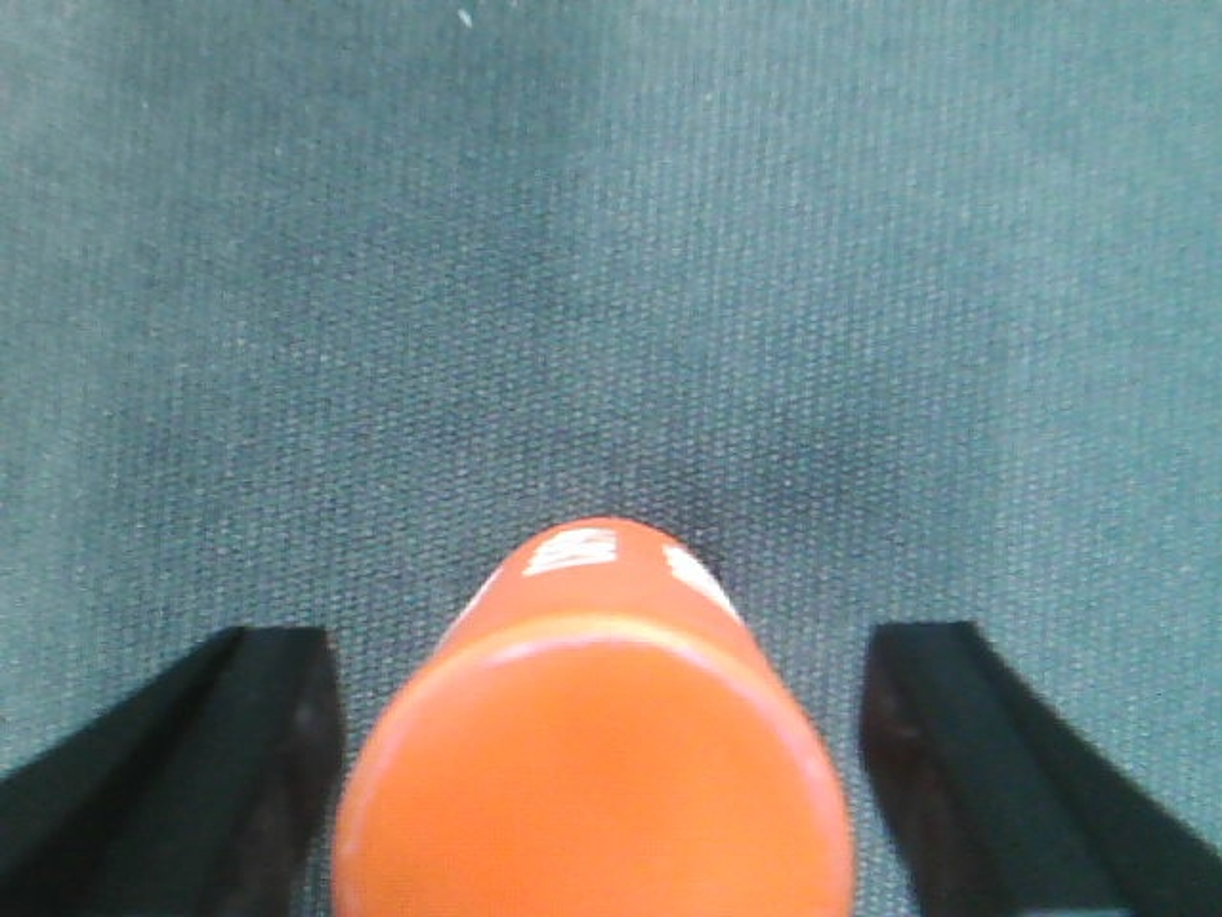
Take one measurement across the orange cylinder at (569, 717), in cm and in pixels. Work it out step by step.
True size ≈ 3.9 cm
Opposite edges: (380, 717), (804, 717)
Apparent size = 804 − 380 = 424 px
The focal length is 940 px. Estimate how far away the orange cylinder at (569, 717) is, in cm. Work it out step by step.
Depth = focal length × true size / apparent size = 940 × 3.9 / 424 = 8.6 cm
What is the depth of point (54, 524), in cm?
16.3
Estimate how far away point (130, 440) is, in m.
0.16
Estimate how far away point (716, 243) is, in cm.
15.7
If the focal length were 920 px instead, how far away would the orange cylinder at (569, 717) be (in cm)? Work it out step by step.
Depth = focal length × true size / apparent size = 920 × 3.9 / 424 = 8.5 cm
